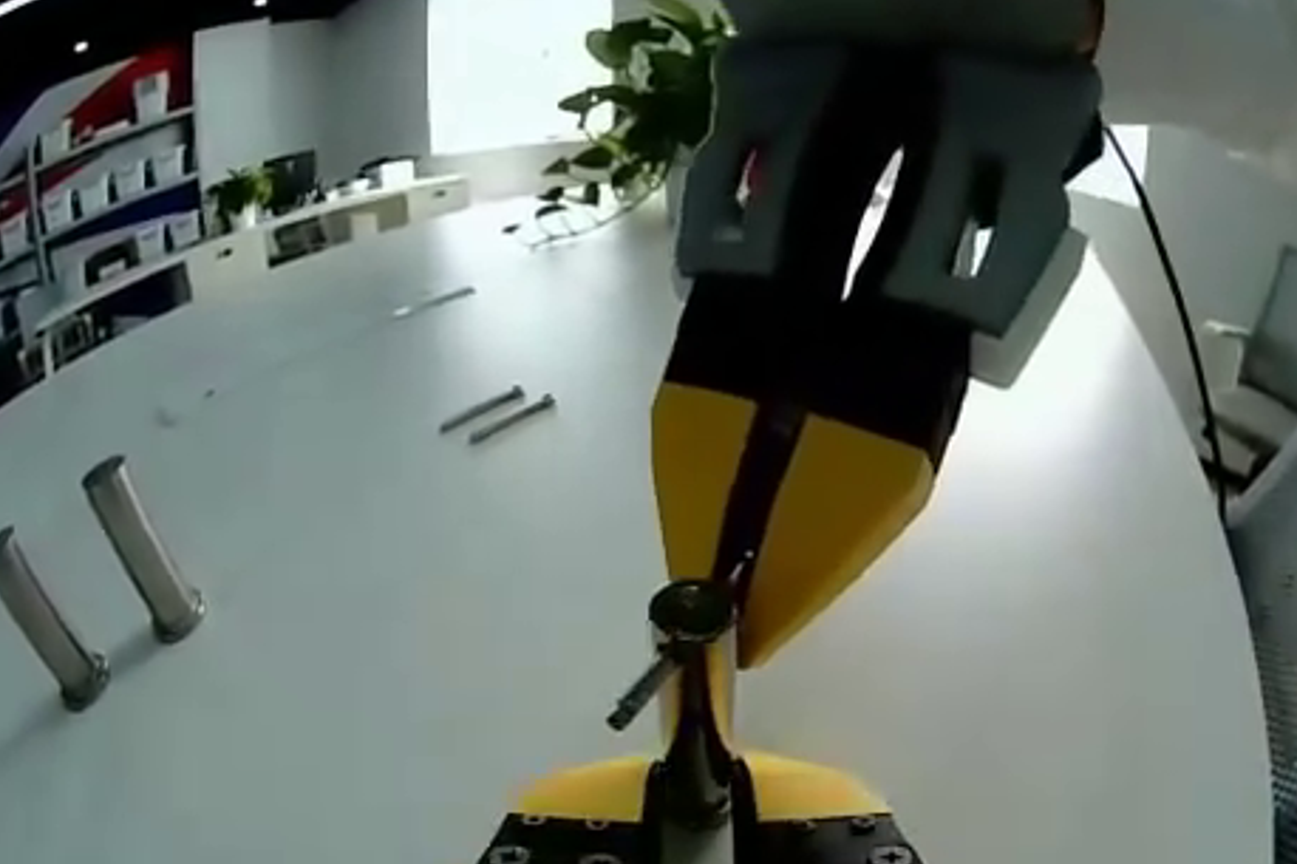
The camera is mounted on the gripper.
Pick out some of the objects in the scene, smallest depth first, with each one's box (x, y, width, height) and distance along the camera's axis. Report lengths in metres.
- metal cylinder: [648, 581, 88, 246], 0.090 m
- white cabinet: [184, 229, 85, 71], 1.930 m
- green potted plant: [207, 167, 65, 62], 2.171 m
- black computer monitor: [263, 150, 54, 62], 2.650 m
- white cabinet: [408, 176, 62, 48], 2.759 m

